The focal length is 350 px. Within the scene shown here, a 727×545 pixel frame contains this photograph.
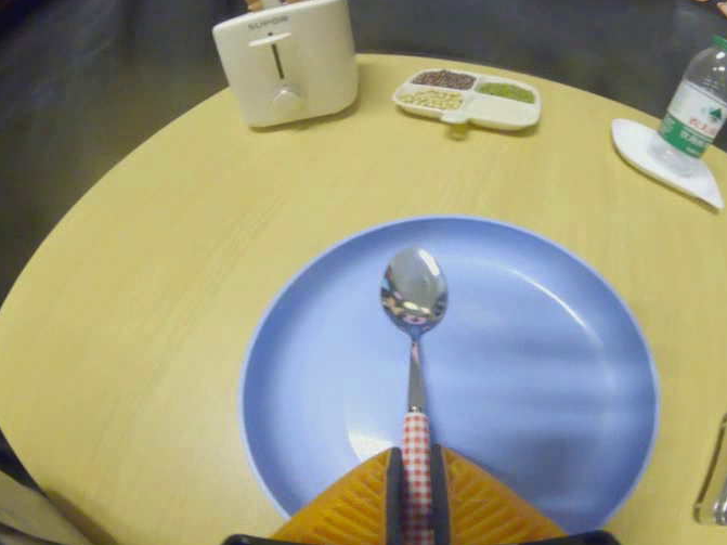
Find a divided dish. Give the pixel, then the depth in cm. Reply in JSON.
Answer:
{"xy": [467, 99], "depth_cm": 33.5}

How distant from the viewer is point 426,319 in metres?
0.189

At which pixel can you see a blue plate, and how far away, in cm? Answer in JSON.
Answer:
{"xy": [543, 365], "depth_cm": 16.4}

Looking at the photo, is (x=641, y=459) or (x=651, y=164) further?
(x=651, y=164)

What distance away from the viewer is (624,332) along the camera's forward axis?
15.1cm

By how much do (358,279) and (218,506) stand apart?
0.589 feet

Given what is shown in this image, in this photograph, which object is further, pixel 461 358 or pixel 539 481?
pixel 461 358

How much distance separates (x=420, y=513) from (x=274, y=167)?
319mm

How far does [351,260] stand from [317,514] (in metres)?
0.151

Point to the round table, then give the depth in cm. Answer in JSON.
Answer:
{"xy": [153, 268], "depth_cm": 26.6}

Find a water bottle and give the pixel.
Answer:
[700, 105]

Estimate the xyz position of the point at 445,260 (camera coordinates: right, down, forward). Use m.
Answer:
(0.049, -0.009, 0.210)

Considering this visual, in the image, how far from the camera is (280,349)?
180 mm

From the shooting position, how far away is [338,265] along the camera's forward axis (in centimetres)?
20.2

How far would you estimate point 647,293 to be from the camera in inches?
7.42

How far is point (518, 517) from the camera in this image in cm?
7.2

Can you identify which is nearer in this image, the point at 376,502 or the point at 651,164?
the point at 376,502

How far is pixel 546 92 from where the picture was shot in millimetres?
387

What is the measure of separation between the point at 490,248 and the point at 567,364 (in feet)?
0.299

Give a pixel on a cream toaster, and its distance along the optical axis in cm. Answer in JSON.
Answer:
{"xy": [285, 61], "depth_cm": 28.2}

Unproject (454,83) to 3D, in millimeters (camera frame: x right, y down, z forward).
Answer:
(97, -268, 366)

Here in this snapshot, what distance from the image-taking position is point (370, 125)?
0.340m

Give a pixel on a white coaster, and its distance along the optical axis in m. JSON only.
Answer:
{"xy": [639, 156], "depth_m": 0.284}
